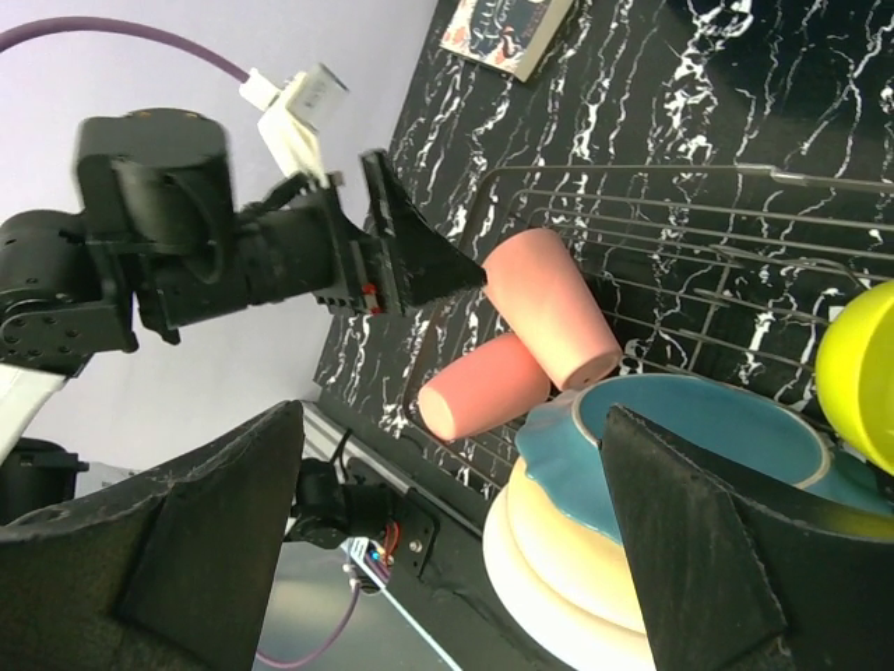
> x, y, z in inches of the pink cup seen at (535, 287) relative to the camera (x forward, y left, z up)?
18.1, -2.7, 1.8
